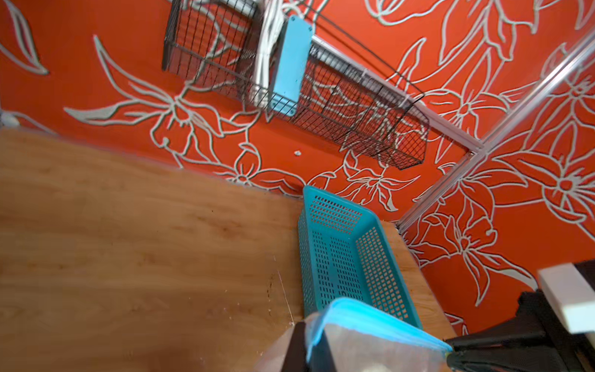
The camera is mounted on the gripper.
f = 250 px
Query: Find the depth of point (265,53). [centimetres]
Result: 43.5 centimetres
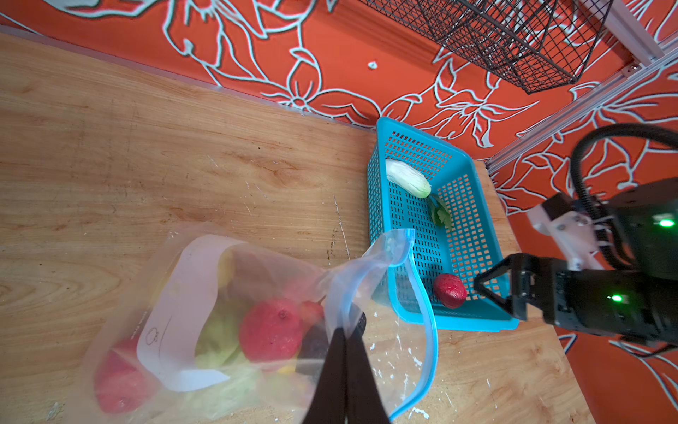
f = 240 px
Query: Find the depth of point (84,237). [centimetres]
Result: 28.4 centimetres
